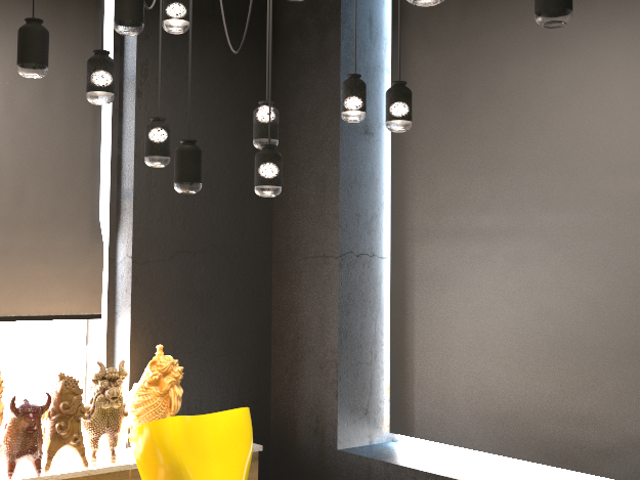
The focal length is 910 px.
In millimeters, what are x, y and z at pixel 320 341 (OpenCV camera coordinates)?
(-2, 655, 5894)

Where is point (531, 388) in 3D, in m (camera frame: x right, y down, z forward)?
(1.18, 0.83, 5.18)

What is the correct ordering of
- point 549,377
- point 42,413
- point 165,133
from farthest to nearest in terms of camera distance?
point 549,377
point 42,413
point 165,133

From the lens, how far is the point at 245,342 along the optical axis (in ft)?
20.1

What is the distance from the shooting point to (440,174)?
5721 mm

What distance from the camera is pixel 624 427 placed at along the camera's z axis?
4757mm

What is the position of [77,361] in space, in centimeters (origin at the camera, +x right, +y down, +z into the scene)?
(-158, 80, 586)

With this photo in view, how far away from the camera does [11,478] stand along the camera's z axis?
15.2 feet

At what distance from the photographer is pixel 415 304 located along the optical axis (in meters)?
5.86

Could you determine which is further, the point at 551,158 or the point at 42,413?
the point at 551,158

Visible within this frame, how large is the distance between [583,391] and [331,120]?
2266 millimetres

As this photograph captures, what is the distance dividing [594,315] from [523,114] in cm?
122

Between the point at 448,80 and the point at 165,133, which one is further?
the point at 448,80

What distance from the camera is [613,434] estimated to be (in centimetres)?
480

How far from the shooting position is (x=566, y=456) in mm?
5002

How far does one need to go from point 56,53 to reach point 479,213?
2762mm

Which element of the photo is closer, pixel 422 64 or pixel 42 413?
pixel 42 413

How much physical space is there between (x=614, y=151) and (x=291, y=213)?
2.20 m

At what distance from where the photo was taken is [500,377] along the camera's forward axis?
5.35 metres

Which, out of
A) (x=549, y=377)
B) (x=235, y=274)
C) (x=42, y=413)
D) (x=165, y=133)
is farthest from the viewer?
(x=235, y=274)

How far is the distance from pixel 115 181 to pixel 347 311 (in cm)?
170

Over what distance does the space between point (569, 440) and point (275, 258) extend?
229 cm

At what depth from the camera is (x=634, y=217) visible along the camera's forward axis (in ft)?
15.5
